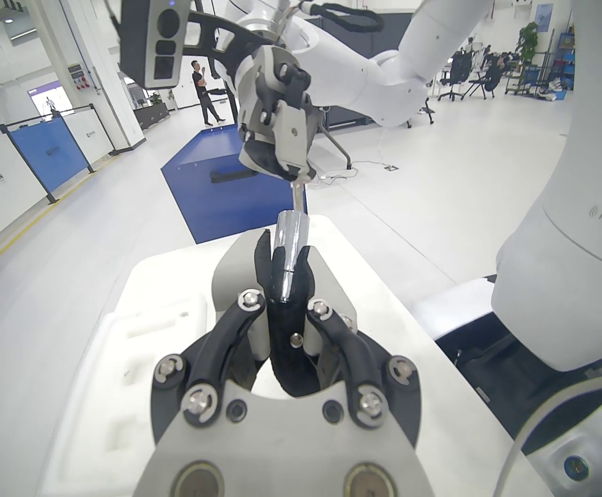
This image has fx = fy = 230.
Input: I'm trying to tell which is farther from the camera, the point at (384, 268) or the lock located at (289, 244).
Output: point at (384, 268)
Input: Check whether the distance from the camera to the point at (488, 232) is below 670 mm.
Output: no
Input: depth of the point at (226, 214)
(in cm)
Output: 72.2
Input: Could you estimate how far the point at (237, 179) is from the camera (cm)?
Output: 64.7
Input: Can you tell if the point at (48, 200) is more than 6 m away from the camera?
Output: no
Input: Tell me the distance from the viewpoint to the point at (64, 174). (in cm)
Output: 359.2
